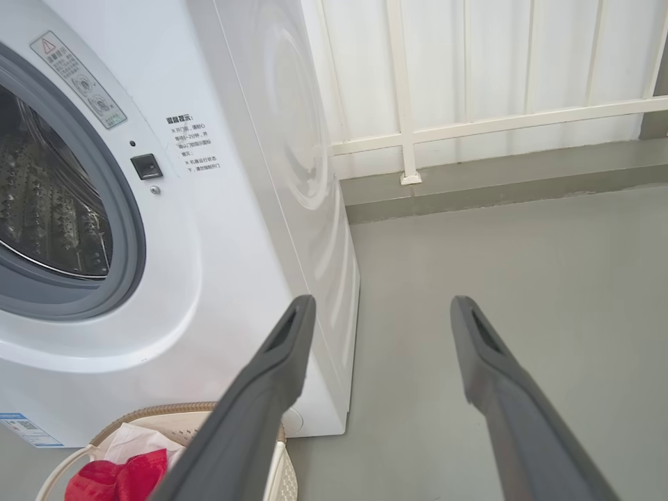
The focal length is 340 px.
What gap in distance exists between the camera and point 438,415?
1.789 ft

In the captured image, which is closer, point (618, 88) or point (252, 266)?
point (252, 266)

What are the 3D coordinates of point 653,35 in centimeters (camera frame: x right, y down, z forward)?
(105.3, -72.1, 103.8)

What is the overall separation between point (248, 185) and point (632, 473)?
24.19 inches

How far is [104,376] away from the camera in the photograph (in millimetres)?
499

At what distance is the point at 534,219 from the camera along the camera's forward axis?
3.319 ft

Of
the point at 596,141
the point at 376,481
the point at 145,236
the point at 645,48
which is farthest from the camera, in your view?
the point at 596,141

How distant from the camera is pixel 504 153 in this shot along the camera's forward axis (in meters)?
1.315

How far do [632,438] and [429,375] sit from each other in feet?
1.060

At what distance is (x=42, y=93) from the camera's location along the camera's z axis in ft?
1.061

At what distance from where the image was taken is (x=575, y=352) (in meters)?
0.582

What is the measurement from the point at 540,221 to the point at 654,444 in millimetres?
699

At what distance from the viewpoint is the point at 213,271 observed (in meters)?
0.379

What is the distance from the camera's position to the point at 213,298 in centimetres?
40.0

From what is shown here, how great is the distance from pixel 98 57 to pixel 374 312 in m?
0.656

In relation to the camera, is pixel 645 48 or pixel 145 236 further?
pixel 645 48

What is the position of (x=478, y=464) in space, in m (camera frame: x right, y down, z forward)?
(0.213, 0.318, 0.464)

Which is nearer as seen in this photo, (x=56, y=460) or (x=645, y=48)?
(x=56, y=460)

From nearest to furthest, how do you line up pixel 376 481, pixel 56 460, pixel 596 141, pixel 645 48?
pixel 376 481, pixel 56 460, pixel 645 48, pixel 596 141

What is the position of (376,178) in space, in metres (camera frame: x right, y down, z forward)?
(0.162, -0.279, 1.349)

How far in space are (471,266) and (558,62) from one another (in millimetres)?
814

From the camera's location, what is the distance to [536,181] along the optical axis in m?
1.074

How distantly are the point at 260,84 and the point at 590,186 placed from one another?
3.728 feet
